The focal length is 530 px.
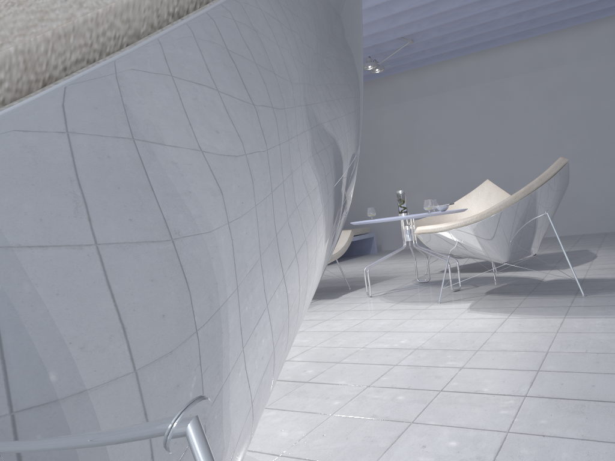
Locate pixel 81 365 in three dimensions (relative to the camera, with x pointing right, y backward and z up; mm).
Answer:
(-98, -232, -59)

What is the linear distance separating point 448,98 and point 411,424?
21.8 ft

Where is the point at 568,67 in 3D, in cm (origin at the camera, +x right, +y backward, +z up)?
(324, -661, 202)

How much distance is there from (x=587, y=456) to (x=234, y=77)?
1253 mm

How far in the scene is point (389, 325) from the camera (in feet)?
8.98

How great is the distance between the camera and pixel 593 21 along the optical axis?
6.44 meters

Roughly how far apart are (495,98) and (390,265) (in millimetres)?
2968

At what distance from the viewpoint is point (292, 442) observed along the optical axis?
1418 millimetres

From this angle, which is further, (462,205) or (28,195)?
(462,205)

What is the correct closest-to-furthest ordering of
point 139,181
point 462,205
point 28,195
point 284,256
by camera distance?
point 28,195, point 139,181, point 284,256, point 462,205

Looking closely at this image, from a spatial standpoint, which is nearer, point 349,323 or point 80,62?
point 80,62

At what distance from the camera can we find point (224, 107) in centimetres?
24

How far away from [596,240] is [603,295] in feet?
10.7

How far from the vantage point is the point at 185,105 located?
0.71 feet

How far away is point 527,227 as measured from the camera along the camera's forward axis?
2.92 metres

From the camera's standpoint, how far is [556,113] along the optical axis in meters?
6.72

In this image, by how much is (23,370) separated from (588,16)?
283 inches

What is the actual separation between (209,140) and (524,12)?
6462 mm

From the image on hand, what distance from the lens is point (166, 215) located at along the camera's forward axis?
0.23 metres

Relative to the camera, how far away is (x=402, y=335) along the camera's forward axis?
247cm

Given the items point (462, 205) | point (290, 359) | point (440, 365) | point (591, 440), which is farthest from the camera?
point (462, 205)

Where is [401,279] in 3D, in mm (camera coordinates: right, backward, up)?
(790, -4478, -412)

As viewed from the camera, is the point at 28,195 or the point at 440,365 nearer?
the point at 28,195
